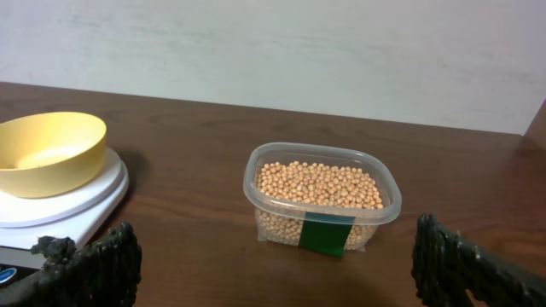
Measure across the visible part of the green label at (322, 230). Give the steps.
Real size ≈ 4.4 cm
Edges: (303, 226), (346, 237)
Size in pixels = sqrt((346 - 303)^2 + (237 - 226)^2) = 44 px
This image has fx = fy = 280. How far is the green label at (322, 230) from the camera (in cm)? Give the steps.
Depth = focal length * real size / size in pixels = 280 * 4.4 / 44 = 28.0 cm
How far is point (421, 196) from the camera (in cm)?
40.6
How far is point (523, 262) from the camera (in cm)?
31.4
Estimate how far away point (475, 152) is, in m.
0.548
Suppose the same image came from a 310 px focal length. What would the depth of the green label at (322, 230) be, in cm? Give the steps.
Depth = focal length * real size / size in pixels = 310 * 4.4 / 44 = 31.0 cm
